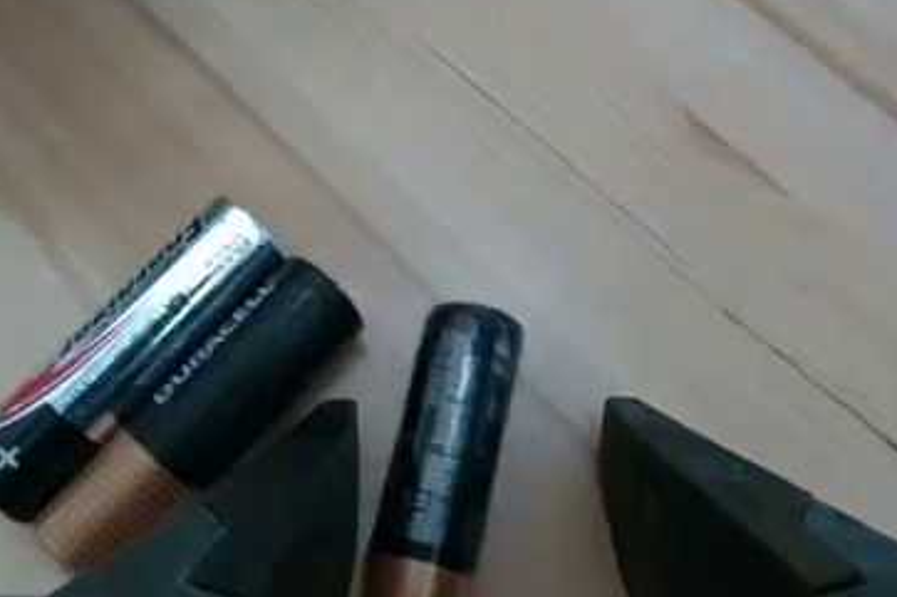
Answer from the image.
Lining my fingers up with the single battery at pixel x=432, y=499 takes a sideways move of 0.7 cm to the left.
In the gripper's frame, the single battery at pixel x=432, y=499 sits relative to its pointing line, up or down, at 0.3 cm down.
